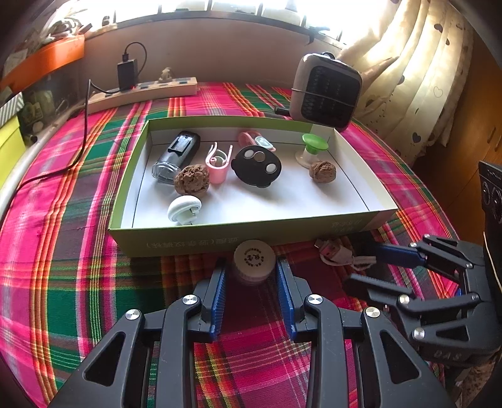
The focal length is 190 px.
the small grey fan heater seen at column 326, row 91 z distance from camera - 25 cm
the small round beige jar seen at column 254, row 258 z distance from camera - 12 cm
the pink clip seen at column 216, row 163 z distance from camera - 18 cm
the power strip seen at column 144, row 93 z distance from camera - 29 cm
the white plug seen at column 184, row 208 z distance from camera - 12 cm
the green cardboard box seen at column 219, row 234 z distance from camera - 11 cm
